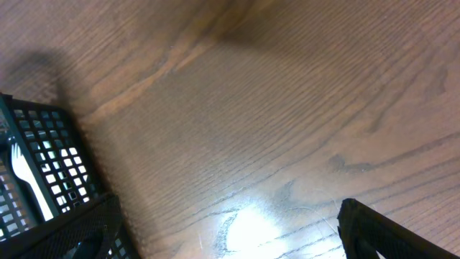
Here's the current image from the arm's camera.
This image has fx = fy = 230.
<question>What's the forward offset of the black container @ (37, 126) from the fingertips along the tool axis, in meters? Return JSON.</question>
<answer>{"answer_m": 0.153}</answer>
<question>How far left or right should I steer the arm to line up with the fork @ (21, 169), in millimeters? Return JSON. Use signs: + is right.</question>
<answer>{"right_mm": -272}</answer>
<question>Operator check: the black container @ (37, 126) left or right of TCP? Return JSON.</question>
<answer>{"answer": "left"}</answer>
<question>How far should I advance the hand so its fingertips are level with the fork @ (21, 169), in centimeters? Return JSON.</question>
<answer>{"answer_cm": 18.0}</answer>
